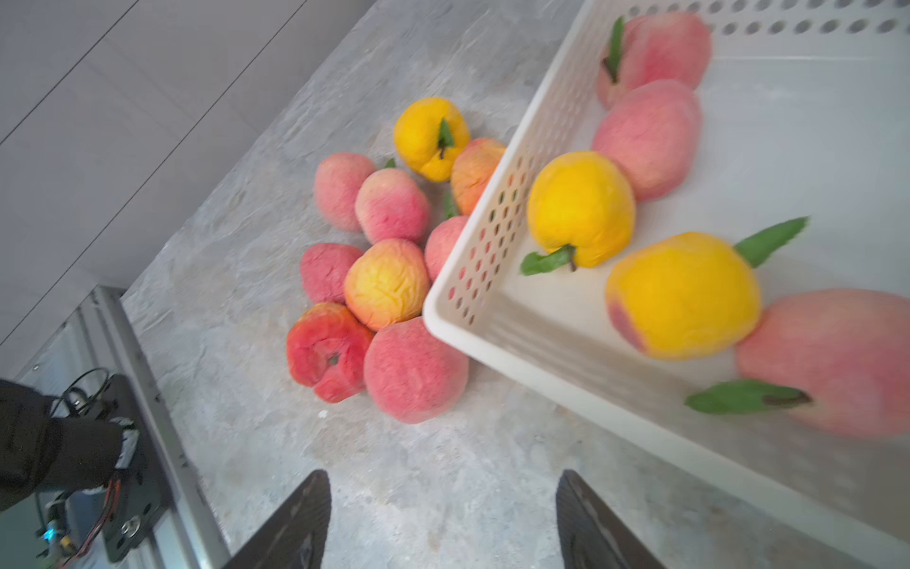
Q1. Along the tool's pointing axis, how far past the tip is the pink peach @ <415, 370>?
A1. 10.4 centimetres more.

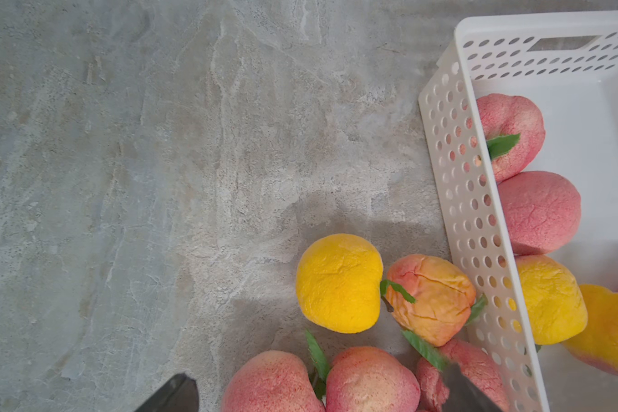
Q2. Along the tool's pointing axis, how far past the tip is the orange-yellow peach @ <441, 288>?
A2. 11.9 centimetres more.

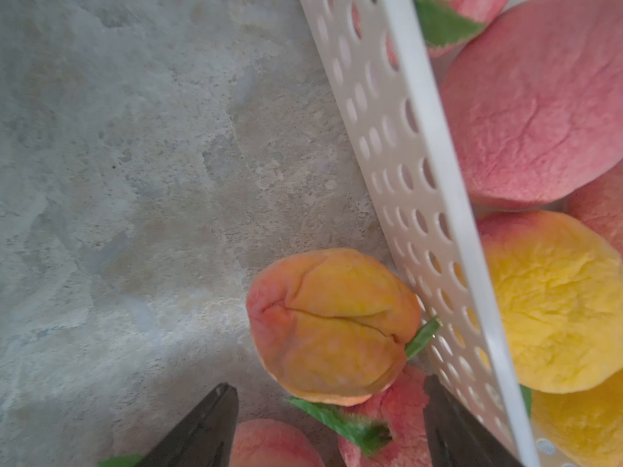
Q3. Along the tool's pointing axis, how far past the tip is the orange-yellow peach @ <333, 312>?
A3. 1.0 centimetres more.

